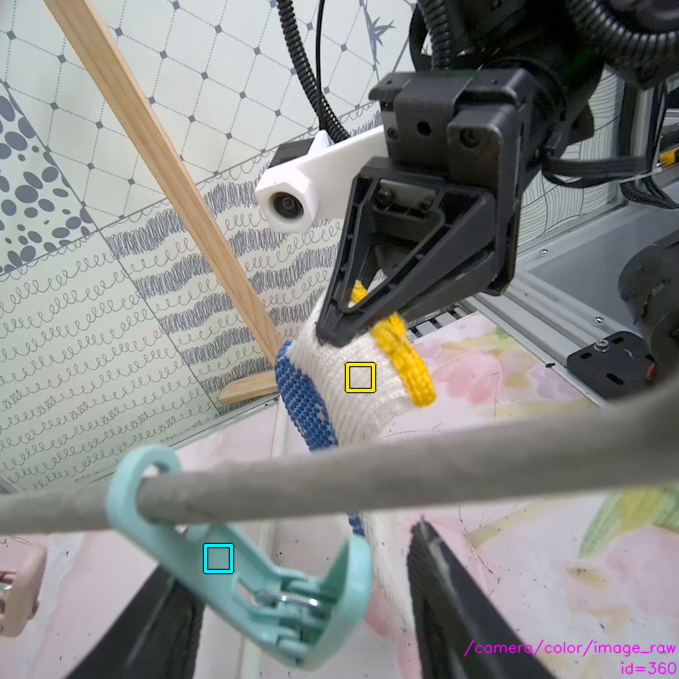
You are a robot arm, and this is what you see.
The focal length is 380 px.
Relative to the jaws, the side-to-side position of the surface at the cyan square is 0.7 inches left.
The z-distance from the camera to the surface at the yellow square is 5.4 inches.
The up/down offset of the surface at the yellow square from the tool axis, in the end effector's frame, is 0.5 inches up.
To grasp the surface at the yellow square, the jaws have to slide right.
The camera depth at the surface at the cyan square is 3.0 inches.
